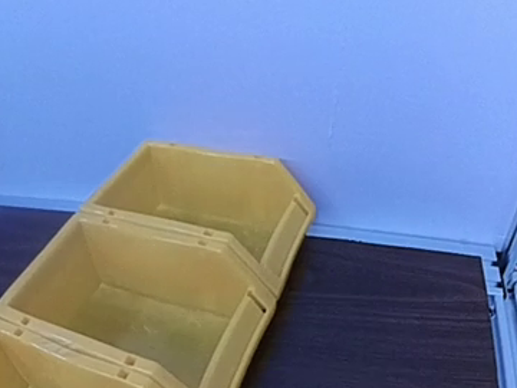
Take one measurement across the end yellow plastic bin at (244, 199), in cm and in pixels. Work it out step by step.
True size ≈ 18.0 cm
Edges: (127, 162), (302, 238)
Apparent size = sqrt((302 - 127)^2 + (238 - 162)^2) = 191 px
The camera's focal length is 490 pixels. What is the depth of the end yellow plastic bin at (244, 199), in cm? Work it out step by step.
Depth = focal length * true size / apparent size = 490 * 18.0 / 191 = 46.2 cm
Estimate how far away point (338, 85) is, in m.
0.40
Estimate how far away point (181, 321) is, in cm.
40.7
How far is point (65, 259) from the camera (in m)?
0.38
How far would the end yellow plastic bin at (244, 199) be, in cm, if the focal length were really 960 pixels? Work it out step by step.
Depth = focal length * true size / apparent size = 960 * 18.0 / 191 = 90.5 cm
